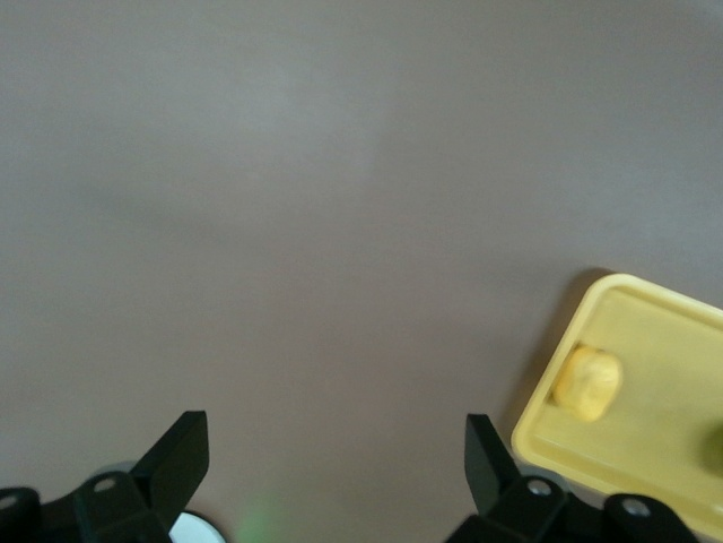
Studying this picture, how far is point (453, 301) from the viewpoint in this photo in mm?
546

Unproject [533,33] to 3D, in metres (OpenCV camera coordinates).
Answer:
(0.185, -0.265, 0.474)

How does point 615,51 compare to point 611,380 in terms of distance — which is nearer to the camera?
point 615,51

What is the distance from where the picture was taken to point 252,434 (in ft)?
2.067

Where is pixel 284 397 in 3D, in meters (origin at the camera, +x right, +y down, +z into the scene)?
(-0.113, 0.169, 0.610)

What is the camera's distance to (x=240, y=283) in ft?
1.931

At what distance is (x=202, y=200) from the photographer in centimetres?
57.5

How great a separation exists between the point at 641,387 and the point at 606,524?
527 millimetres

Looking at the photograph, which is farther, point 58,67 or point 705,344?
point 58,67

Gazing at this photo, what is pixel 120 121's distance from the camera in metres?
0.573

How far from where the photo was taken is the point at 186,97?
1.812 feet

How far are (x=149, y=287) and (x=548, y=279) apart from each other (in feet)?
1.740

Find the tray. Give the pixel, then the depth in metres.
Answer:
(665, 339), 0.519 metres

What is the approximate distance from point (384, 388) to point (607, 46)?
1.553 feet

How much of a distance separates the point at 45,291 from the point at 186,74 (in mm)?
385

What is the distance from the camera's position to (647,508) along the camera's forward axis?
0.095m

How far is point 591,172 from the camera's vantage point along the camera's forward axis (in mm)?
491
